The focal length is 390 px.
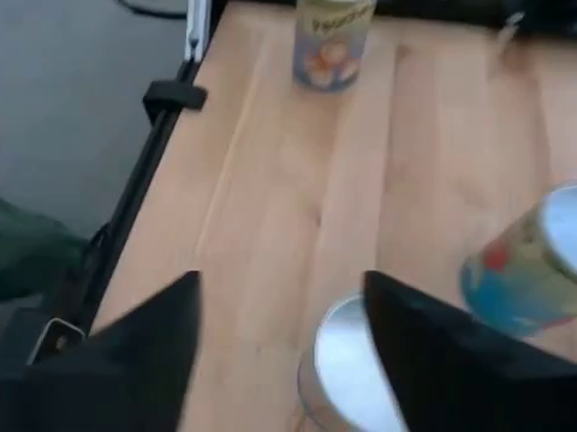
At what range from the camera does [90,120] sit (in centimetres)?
150.5

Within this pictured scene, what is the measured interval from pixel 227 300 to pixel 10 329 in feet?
0.459

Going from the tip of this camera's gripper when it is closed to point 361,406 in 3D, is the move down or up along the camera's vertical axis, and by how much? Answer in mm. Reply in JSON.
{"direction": "down", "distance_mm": 63}

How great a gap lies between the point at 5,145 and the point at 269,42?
147.7 cm

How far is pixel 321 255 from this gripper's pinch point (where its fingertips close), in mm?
201

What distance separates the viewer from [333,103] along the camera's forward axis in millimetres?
389

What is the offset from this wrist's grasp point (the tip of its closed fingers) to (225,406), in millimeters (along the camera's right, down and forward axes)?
(-42, 106, 143)

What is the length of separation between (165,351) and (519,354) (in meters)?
0.061

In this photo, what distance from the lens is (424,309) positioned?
0.083 m

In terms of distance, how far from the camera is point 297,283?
0.972 ft

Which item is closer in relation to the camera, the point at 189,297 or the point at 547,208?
the point at 189,297

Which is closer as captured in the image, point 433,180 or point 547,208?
point 547,208

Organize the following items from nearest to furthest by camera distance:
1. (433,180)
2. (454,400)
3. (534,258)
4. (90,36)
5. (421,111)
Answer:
(454,400)
(534,258)
(433,180)
(421,111)
(90,36)

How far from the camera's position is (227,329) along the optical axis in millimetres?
278

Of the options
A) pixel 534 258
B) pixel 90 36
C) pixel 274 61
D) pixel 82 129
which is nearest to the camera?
pixel 534 258

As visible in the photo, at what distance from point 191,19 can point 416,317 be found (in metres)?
0.416

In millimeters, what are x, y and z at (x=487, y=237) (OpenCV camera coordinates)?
(156, 17, 323)

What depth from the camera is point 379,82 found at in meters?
0.405

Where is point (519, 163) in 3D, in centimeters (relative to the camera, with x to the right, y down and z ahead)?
(20.1, -4.6, 36.0)

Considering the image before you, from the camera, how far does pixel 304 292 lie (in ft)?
0.963

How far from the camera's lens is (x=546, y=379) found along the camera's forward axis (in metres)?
0.053

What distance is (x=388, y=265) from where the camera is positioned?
0.307 m

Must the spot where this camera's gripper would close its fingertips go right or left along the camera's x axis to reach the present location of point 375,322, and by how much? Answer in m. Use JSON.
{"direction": "right", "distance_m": 0.022}

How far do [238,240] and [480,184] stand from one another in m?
0.210

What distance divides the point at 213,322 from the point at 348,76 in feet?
0.859

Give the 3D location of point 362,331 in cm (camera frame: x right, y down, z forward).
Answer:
(3.4, 5.5, 18.8)
